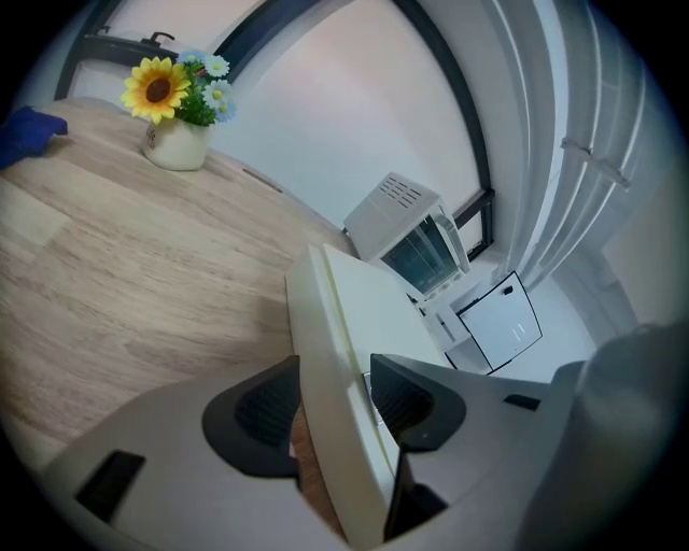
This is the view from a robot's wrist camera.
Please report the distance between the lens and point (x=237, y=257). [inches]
7
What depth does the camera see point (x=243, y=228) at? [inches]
8
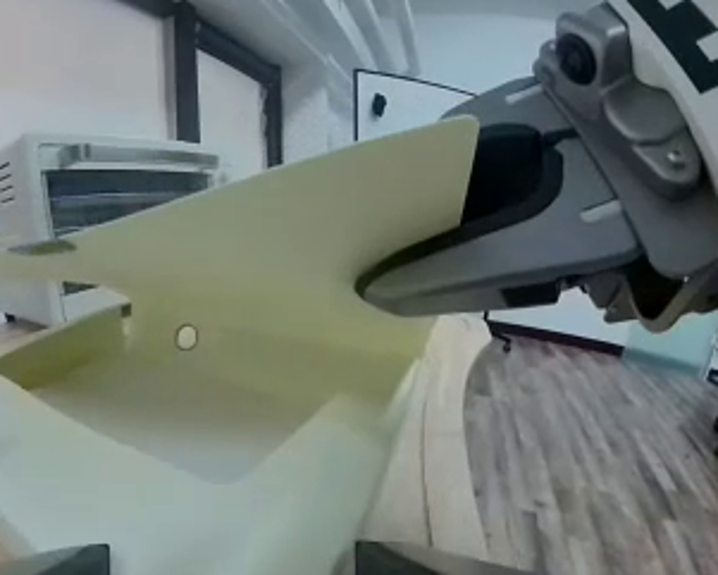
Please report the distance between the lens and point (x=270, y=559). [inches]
3
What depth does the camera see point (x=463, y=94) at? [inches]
96
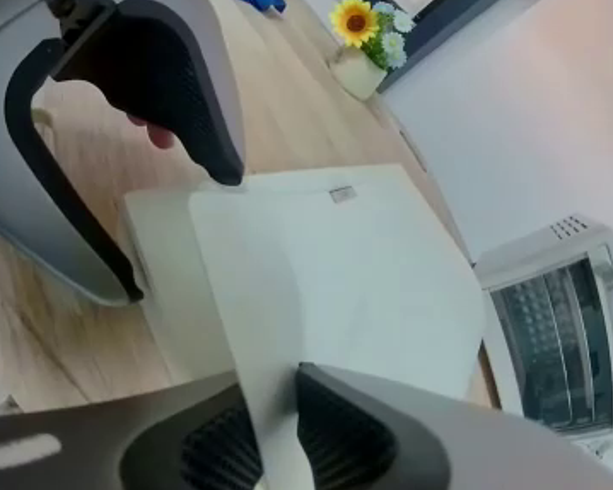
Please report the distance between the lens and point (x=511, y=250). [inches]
18
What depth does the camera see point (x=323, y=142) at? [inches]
13
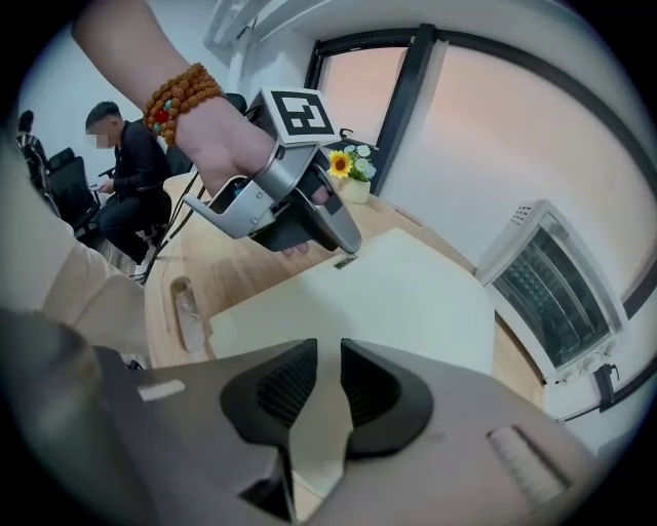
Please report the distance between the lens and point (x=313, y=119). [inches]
4
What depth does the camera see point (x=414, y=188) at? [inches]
31
